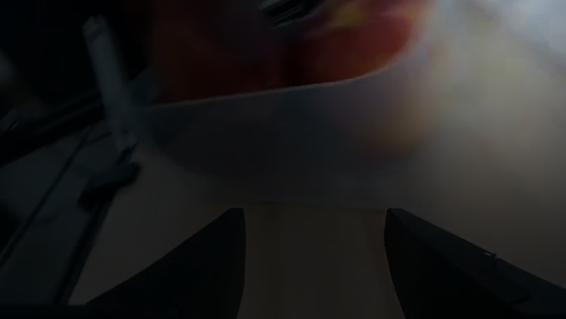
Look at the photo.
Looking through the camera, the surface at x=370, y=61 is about 18 cm away.
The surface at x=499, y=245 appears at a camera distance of 16 cm.
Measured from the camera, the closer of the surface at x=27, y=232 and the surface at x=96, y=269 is the surface at x=96, y=269.
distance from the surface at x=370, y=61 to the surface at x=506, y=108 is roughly 9 cm
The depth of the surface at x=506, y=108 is 22 cm.
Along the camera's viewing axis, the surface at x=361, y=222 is 20 cm out.
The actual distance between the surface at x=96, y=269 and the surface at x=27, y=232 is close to 13 cm.
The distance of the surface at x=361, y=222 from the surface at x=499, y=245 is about 6 cm.
